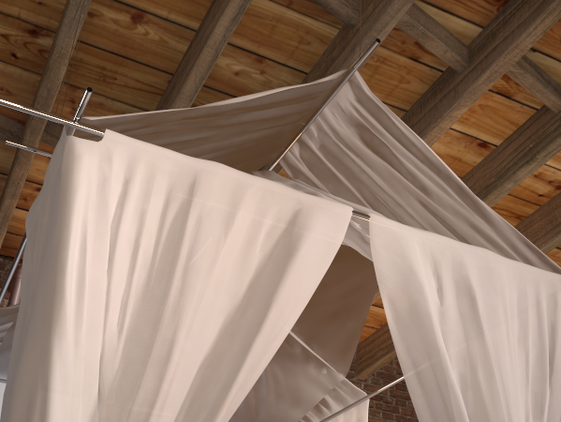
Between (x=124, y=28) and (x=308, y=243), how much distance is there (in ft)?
6.58

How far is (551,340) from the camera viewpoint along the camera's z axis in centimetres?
268

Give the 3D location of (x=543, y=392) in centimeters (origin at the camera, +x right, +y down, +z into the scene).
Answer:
(84, 58, 258)

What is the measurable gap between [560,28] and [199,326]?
2.53 meters

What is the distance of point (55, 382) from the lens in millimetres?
1864

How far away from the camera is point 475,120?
4368mm

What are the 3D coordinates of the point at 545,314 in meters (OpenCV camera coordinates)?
(0.88, 0.34, 2.71)

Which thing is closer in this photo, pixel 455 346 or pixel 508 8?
pixel 455 346

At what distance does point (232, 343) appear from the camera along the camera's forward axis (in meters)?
2.21

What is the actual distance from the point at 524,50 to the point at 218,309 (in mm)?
2074

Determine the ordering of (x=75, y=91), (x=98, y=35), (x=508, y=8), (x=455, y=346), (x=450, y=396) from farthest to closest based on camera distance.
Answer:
1. (x=75, y=91)
2. (x=98, y=35)
3. (x=508, y=8)
4. (x=455, y=346)
5. (x=450, y=396)

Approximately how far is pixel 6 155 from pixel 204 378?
306 centimetres

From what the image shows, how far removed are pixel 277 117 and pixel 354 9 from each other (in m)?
1.02

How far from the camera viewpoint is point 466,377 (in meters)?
2.48

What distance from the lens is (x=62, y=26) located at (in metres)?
3.60

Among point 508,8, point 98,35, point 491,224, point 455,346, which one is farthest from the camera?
point 98,35

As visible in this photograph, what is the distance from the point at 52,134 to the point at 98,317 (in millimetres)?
2622

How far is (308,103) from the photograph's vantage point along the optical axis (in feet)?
9.68

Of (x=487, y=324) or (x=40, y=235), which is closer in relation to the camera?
(x=40, y=235)

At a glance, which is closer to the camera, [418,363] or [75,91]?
[418,363]

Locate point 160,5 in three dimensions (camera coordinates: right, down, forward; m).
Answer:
(-0.55, -0.93, 3.83)

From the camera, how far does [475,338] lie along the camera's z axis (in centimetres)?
253

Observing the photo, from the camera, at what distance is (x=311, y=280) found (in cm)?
239
